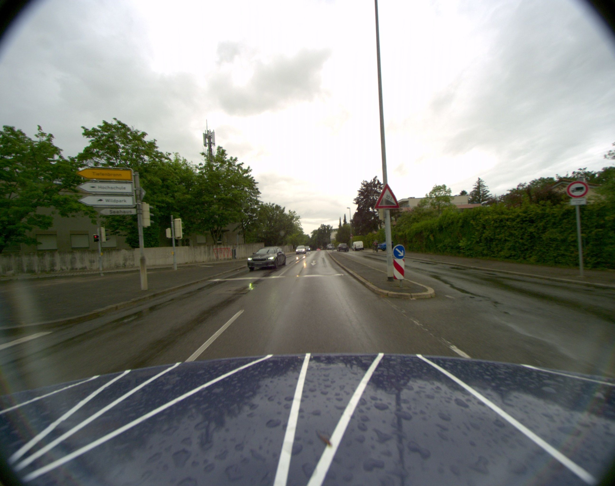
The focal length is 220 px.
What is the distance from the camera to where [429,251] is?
2047cm

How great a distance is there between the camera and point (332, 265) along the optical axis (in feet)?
51.0

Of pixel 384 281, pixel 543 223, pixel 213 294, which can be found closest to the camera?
pixel 213 294

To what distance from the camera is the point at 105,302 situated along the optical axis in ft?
22.0

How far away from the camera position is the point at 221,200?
93.5 ft

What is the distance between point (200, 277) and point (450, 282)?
58.1 ft

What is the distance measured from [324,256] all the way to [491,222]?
54.9 ft

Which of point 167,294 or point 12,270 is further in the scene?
point 12,270

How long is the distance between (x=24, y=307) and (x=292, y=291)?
779 cm

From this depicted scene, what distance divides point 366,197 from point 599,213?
37.4 m

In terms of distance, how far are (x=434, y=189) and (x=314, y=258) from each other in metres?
30.2

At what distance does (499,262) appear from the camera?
1236 centimetres

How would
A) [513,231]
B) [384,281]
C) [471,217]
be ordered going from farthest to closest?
[471,217], [513,231], [384,281]

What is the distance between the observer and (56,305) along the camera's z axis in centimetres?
637

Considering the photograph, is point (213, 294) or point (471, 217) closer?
point (213, 294)

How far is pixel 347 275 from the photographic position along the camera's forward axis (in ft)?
35.2

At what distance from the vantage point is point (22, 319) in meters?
5.22

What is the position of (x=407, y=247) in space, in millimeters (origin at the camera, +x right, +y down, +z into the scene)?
(11615, 256, 25304)

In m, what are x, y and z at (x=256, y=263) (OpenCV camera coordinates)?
(-3.33, 1.13, 13.67)

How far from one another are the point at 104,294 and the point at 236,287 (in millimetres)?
4398

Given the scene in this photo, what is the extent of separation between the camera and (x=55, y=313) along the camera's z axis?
5.52m

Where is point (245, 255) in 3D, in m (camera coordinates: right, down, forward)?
(-8.70, 1.38, 29.79)

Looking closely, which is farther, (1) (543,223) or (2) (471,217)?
(2) (471,217)
